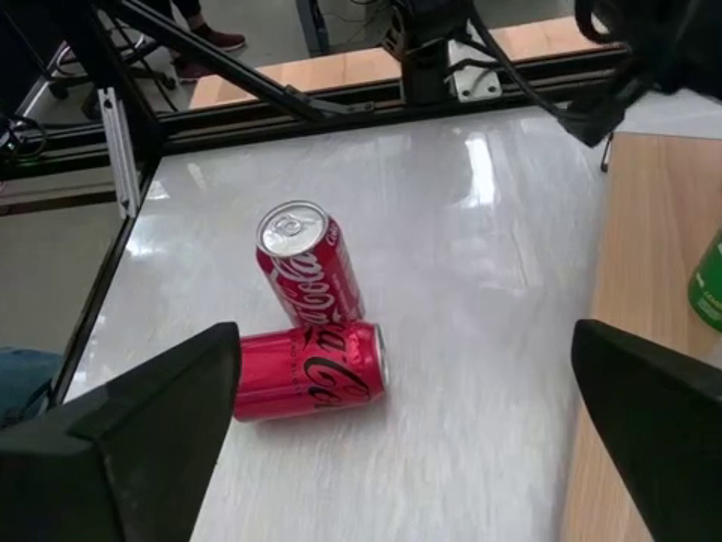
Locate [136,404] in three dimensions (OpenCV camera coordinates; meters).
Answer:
(-0.032, 0.019, 0.069)

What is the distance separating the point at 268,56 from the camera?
2161mm

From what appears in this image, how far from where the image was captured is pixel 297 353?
0.358 m

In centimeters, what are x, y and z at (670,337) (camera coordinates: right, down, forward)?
(21.1, 4.6, 33.3)

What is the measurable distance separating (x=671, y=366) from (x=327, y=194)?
48.8 centimetres

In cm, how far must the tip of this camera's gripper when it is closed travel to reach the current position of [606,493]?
24.8

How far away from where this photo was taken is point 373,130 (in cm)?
60.4

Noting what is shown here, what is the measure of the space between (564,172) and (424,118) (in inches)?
7.13

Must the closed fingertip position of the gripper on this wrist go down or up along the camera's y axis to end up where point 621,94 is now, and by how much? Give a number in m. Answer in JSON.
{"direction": "up", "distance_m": 0.139}

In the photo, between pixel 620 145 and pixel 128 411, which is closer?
pixel 128 411

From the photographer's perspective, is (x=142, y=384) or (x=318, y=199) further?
(x=318, y=199)

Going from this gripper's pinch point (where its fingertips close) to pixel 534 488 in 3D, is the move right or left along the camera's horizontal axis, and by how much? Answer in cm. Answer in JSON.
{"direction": "right", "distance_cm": 10.9}

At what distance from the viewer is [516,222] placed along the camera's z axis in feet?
1.563

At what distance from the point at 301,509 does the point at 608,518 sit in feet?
0.665

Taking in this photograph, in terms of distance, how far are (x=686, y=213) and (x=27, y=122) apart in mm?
847

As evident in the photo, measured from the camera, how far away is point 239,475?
379 millimetres

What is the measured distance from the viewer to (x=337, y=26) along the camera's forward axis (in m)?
2.136

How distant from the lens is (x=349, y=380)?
349 millimetres

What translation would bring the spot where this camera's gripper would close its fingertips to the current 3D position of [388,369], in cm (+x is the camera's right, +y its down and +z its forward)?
(1.3, 6.3, 29.8)

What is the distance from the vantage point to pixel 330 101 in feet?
2.059

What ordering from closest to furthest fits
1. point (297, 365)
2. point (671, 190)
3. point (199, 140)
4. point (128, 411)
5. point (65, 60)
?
point (128, 411)
point (297, 365)
point (671, 190)
point (199, 140)
point (65, 60)

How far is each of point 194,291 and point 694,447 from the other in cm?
48.0

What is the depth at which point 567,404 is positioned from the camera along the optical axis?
1.195ft

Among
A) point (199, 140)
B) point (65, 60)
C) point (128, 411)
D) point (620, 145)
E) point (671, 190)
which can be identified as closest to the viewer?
point (128, 411)

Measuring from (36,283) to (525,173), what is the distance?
1.865 m

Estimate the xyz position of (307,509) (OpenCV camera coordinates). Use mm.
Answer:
(-39, 173, 354)

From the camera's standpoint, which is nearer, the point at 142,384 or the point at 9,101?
the point at 142,384
